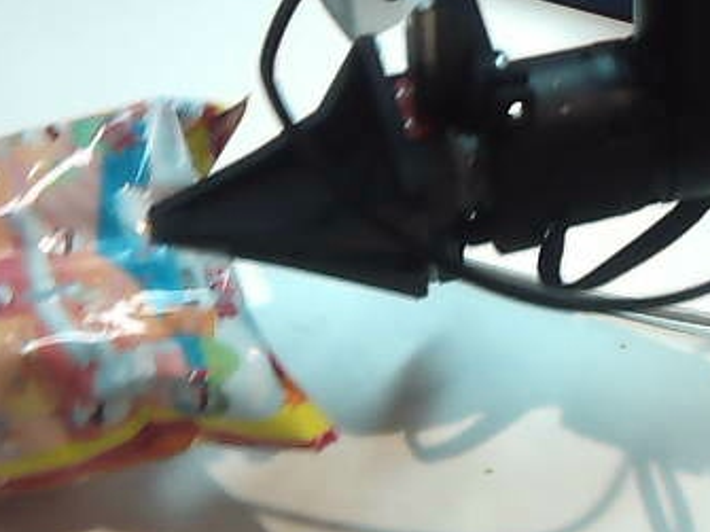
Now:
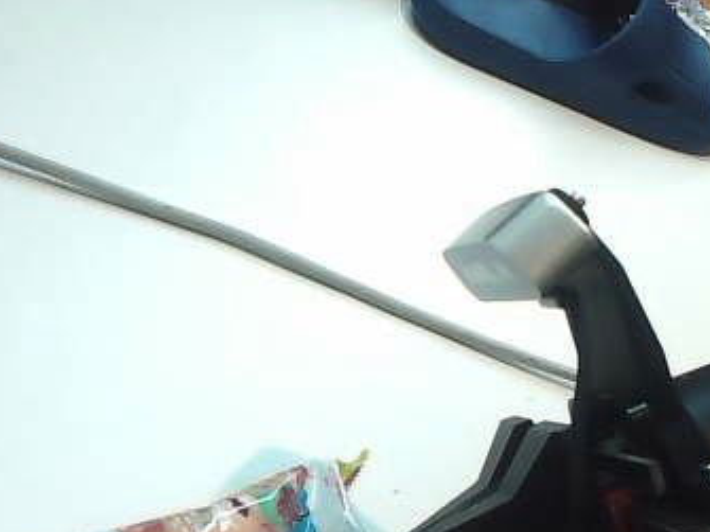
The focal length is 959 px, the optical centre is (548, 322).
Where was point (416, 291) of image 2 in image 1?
hidden
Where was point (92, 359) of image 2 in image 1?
hidden
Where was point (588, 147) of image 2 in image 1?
hidden
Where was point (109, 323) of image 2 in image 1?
hidden
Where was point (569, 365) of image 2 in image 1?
hidden
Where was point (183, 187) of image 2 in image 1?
hidden
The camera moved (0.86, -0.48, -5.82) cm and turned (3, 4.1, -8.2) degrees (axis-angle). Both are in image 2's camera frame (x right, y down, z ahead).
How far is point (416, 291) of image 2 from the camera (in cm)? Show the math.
Match in image 1: hidden, so can't triangulate
Estimated depth ≈ 50.4 cm
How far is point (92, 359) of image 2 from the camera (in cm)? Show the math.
Match in image 1: hidden, so can't triangulate
Estimated depth ≈ 39.5 cm
